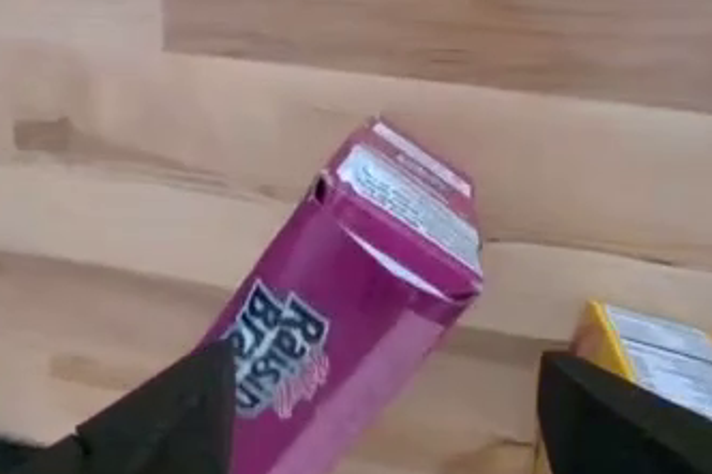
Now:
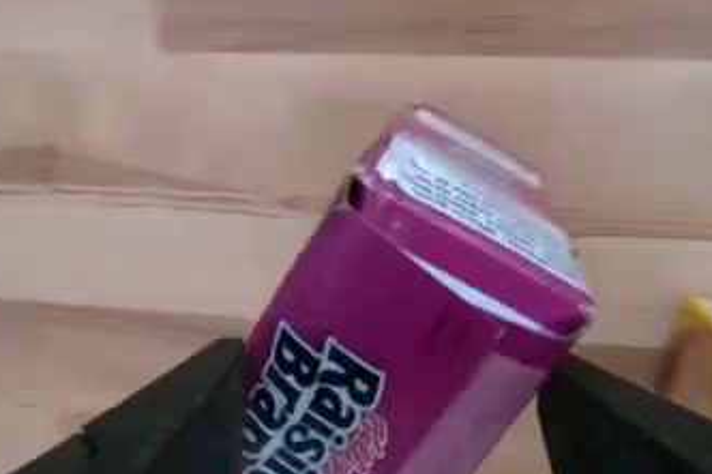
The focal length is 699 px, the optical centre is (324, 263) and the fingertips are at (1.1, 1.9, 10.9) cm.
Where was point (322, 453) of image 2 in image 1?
[278, 379]
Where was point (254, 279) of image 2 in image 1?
[229, 254]
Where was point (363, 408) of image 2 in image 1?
[312, 346]
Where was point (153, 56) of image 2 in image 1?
[158, 55]
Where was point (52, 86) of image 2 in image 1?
[69, 72]
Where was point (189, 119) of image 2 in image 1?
[185, 111]
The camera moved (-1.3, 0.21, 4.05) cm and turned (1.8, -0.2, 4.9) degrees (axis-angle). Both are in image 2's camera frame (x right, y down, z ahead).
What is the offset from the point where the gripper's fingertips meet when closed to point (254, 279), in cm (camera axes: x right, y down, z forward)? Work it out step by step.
In image 1: (229, 254)
Lens distortion: small
With the camera's turn undone = (229, 254) rotated by (-1.8, 0.2, -4.9) degrees = (232, 284)
Shift in x = 232 - 254 = -22 px
Pixels from centre = 232 - 324 = -92 px
Depth = (focal length · move right - pixels from centre · move ahead) / shift = (699 · (-1.3) - (-92) · 4.05) / (-22) = (-908.7 - (-372.6)) / (-22) = -536.1 / (-22) = 24.4 cm
Right of the camera = (x - centre x) · depth / focal length = (254 - 324) · 24.4 / 699 = -2.4 cm
Down from the camera = (y - centre y) · depth / focal length = (279 - 263) · 24.4 / 699 = 0.6 cm
Offset = (right, down, depth) - fingertips = (-2.4, 0.6, 24.4) - (1.1, 1.9, 10.9) = (-3.5, -1.3, 13.5) cm
Between the fingers? no
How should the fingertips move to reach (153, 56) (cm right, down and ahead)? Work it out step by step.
In image 1: (158, 55)
Lens distortion: small
With the camera's turn undone = (158, 55) rotated by (-1.8, 0.2, -4.9) degrees = (146, 93)
Shift in y = 93 - 56 = 37 px
Pixels from centre = 93 - 263 = -170 px
Depth = (focal length · move down - pixels from centre · move ahead) / shift = (699 · 0.21 - (-170) · 4.05) / 37 = (146.79 - (-688.5)) / 37 = 835.29 / 37 = 22.6 cm
Right of the camera = (x - centre x) · depth / focal length = (153 - 324) · 22.6 / 699 = -5.5 cm
Down from the camera = (y - centre y) · depth / focal length = (56 - 263) · 22.6 / 699 = -6.7 cm
Offset = (right, down, depth) - fingertips = (-5.5, -6.7, 22.6) - (1.1, 1.9, 10.9) = (-6.6, -8.6, 11.7) cm
Between the fingers? no
